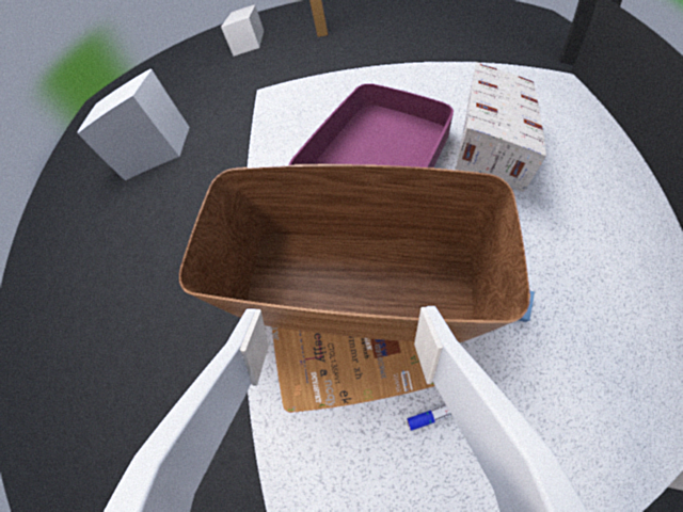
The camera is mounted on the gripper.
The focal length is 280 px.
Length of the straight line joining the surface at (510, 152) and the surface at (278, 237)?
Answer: Roughly 15.4 inches.
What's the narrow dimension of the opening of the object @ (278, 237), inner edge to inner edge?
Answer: Roughly 5.7 inches.
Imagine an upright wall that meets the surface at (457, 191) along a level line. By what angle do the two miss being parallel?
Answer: Roughly 0°.
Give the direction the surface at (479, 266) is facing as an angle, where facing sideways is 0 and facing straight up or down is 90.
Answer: Roughly 0°.
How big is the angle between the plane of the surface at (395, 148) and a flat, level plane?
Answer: Roughly 0°.
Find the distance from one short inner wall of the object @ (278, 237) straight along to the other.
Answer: Roughly 12.7 inches.
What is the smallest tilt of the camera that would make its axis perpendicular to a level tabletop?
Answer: Roughly 24°.
